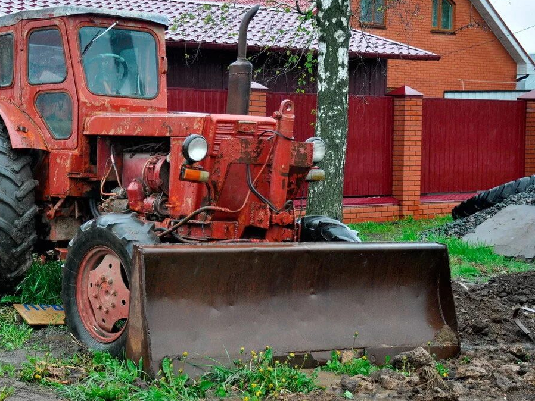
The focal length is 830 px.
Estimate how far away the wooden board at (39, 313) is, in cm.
611.7
